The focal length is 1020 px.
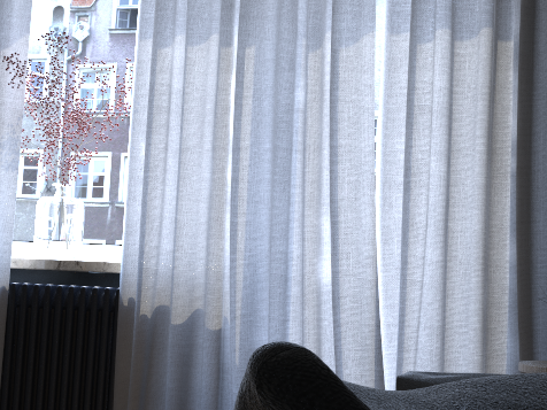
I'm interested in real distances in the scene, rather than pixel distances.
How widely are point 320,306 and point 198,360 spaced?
1.53 feet

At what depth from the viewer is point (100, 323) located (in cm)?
361

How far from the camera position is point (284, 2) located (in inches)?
135

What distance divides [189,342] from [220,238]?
1.21ft

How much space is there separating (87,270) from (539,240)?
1.61m

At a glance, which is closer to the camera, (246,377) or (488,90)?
(246,377)

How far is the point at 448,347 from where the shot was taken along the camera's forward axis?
3150 millimetres

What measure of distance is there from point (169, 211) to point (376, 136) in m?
0.81

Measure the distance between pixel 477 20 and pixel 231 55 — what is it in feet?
2.71

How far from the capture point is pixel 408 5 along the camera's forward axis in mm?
3339

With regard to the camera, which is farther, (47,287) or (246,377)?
(47,287)

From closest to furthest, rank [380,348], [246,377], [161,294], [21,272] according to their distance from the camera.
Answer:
[246,377], [380,348], [161,294], [21,272]

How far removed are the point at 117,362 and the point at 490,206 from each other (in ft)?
4.49

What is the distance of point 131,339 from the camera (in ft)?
11.5

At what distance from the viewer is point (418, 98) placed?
325 centimetres

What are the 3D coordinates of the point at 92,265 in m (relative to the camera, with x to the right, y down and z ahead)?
(-0.66, 0.22, 3.70)

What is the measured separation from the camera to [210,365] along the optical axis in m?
3.35

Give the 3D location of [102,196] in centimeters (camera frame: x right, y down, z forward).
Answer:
(-67, -3, 401)

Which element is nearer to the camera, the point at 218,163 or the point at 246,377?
the point at 246,377

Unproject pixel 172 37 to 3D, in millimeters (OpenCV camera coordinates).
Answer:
(-349, -582, 3545)

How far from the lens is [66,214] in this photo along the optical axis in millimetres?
3804

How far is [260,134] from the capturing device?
11.2 ft

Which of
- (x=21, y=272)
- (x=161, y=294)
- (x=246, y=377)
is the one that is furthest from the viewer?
(x=21, y=272)
